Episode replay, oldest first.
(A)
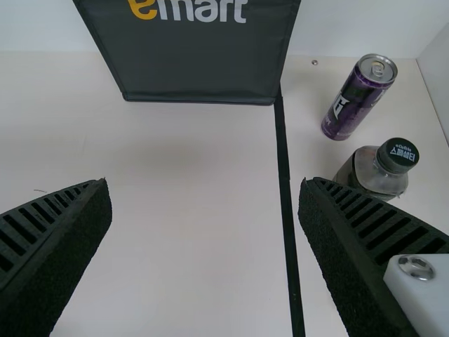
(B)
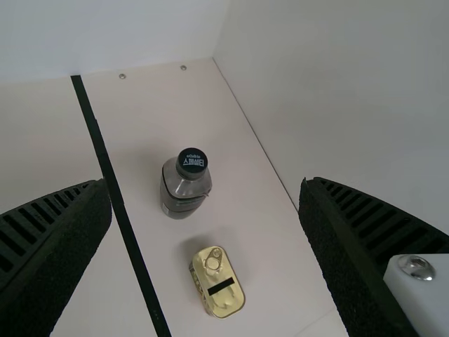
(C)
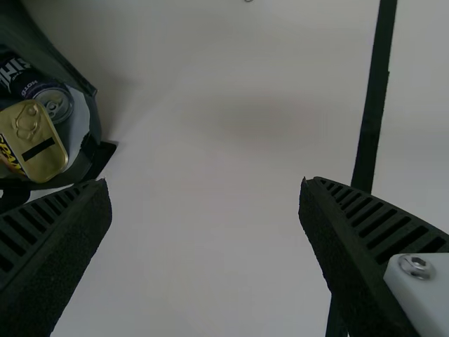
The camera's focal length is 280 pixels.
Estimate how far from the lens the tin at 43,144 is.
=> About 338 mm.
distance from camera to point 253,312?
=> About 266 mm.
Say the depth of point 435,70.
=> About 283 mm.
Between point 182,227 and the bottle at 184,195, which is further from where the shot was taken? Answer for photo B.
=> Point 182,227.
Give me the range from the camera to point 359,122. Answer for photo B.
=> About 392 mm.
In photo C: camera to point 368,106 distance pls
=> About 290 mm.
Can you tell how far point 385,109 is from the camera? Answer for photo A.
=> About 538 mm.
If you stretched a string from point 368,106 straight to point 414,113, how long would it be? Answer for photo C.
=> About 44 mm.
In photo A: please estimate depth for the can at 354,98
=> About 405 mm.
